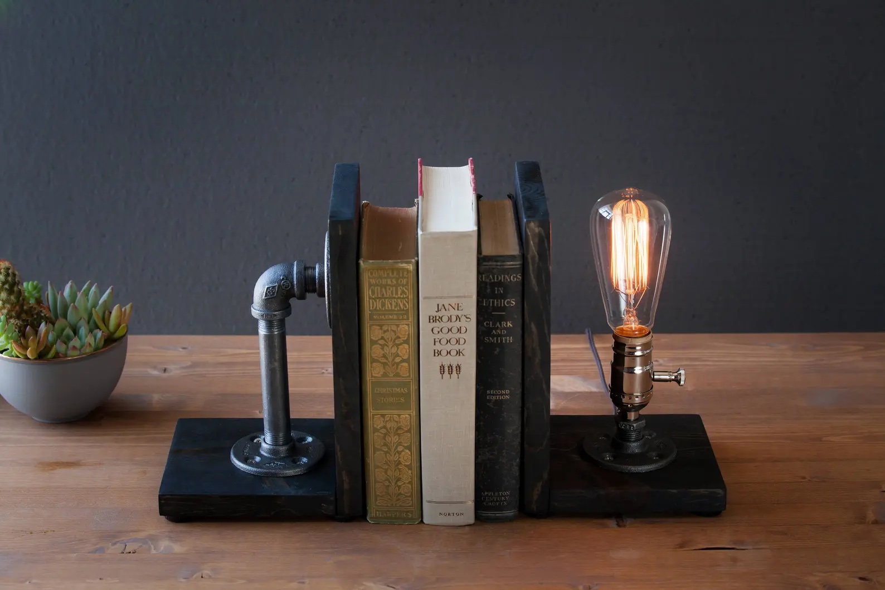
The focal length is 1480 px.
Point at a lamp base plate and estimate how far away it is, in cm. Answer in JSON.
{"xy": [635, 488], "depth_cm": 114.3}
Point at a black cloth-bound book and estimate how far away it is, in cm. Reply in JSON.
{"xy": [499, 364], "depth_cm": 110.4}
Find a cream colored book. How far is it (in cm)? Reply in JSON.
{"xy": [447, 340], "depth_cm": 109.0}
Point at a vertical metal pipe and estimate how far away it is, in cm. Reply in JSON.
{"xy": [275, 381], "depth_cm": 116.7}
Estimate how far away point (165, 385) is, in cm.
136.7
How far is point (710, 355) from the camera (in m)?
1.428
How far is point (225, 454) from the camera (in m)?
1.201
